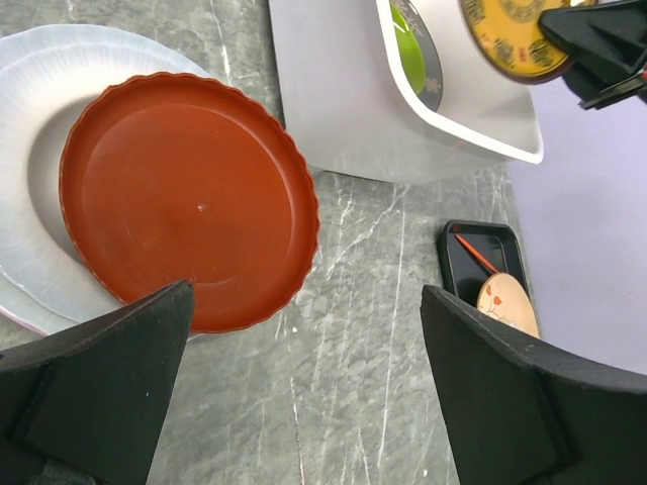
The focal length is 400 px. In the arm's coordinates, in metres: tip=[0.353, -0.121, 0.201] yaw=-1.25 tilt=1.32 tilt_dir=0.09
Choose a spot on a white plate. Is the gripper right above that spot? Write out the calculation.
White plate: pixel (57, 66)
Spot straight below the gripper: (143, 335)
Offset right in the picture ≈ -0.093 m
Offset up in the picture ≈ 0.137 m
Picture right, in the arm's axes = (cos(yaw), sin(yaw)) = (cos(-1.25), sin(-1.25)) = (0.315, -0.949)
Picture up, in the arm's axes = (-sin(yaw), cos(yaw)) = (0.949, 0.315)
Move = offset right × picture right + offset up × picture up = -0.093 × (0.315, -0.949) + 0.137 × (0.949, 0.315) = (0.101, 0.131) m
New position = tip + move = (0.353, -0.121) + (0.101, 0.131) = (0.454, 0.010) m
Length of the move = √(0.101² + 0.131²) = 0.165 m
Lined up (within 0.02 m)? 0.165 ≥ 0.02, so no
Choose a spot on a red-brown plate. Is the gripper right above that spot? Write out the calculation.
Red-brown plate: pixel (185, 184)
Spot straight below the gripper: (143, 335)
Offset right in the picture ≈ -0.007 m (measured in the arm's xy plane; from this camera angle, the point appears right of the landing spot)
Offset up in the picture ≈ 0.095 m
Picture right, in the arm's axes = (cos(yaw), sin(yaw)) = (cos(-1.25), sin(-1.25)) = (0.315, -0.949)
Picture up, in the arm's axes = (-sin(yaw), cos(yaw)) = (0.949, 0.315)
Move = offset right × picture right + offset up × picture up = -0.007 × (0.315, -0.949) + 0.095 × (0.949, 0.315) = (0.088, 0.037) m
New position = tip + move = (0.353, -0.121) + (0.088, 0.037) = (0.441, -0.084) m
Length of the move = √(0.088² + 0.037²) = 0.095 m
Lined up (within 0.02 m)? 0.095 ≥ 0.02, so no
